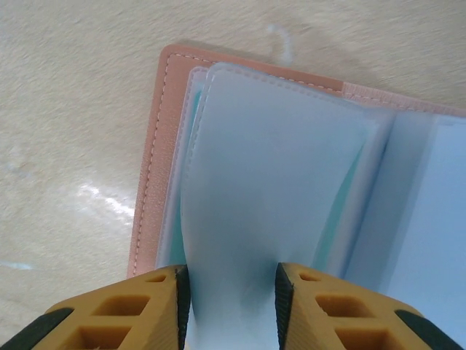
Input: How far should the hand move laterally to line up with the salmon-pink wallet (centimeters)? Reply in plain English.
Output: The sideways correction needed to align the end effector with the salmon-pink wallet is 1.7cm to the left.
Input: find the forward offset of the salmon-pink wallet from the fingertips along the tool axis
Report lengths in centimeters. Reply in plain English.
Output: Counting only the direction the gripper points, the salmon-pink wallet is ahead of the jaw tips by 3.2cm.
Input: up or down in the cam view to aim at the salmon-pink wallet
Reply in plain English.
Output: For the fingers to point right at the salmon-pink wallet, the wrist-cam view says move up.
